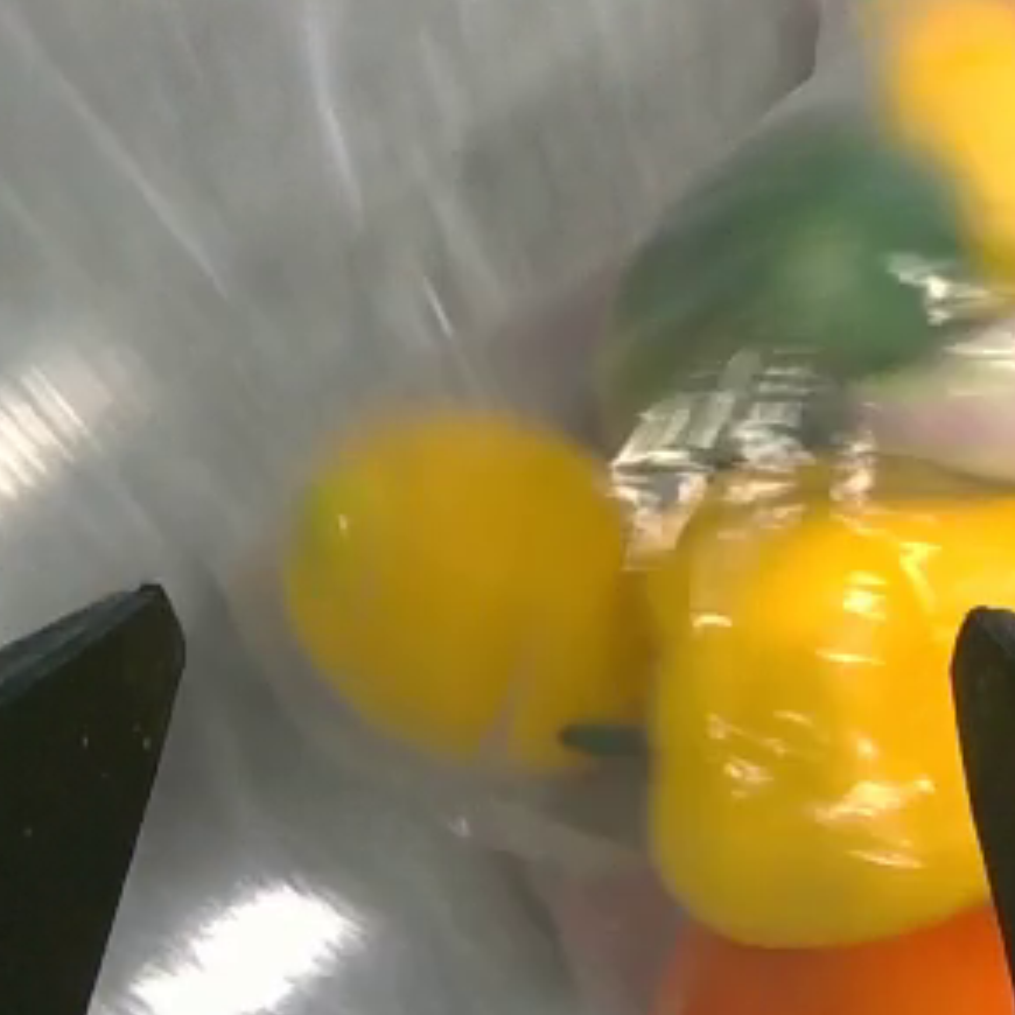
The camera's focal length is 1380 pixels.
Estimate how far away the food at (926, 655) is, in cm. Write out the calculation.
Physical size ≈ 6.0 cm
Edge pixels: (924, 503), (932, 923)
Apparent size = √((932 - 924)² + (923 - 503)²) = 420 px
Depth = focal length × physical size / apparent size = 1380 × 6.0 / 420 = 19.7 cm
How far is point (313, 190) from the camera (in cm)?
29.4
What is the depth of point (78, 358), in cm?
27.6
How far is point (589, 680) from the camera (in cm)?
23.1
